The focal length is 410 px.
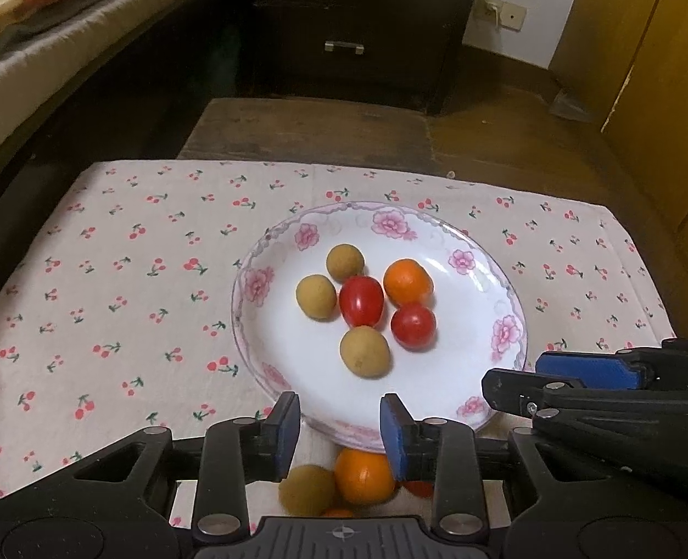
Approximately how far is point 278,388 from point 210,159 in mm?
284

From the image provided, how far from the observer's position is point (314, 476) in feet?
0.628

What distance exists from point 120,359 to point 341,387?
146 millimetres

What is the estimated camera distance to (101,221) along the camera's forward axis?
31.6cm

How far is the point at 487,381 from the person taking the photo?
0.175 m

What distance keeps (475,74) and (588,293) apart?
124.6 cm

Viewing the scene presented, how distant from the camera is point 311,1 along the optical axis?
810 millimetres

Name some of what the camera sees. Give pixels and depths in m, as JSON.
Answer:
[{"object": "cherry-print tablecloth", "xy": [113, 289], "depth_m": 0.272}, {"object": "tan round longan", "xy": [307, 488], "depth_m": 0.187}, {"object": "small orange citrus", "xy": [363, 476], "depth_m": 0.190}]

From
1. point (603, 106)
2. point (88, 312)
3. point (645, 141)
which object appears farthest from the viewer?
point (603, 106)

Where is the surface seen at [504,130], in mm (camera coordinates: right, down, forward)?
(467, -442, 1088)

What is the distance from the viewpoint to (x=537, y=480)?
2.66 inches

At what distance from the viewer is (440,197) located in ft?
1.224

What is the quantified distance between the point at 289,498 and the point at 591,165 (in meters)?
1.224

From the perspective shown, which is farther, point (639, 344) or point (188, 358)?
point (639, 344)

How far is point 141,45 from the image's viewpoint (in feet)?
1.549

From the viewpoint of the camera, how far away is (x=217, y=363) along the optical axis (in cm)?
24.7

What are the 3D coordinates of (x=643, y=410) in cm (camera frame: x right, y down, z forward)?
(8.2, 3.4, 8.6)

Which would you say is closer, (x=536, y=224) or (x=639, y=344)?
(x=639, y=344)
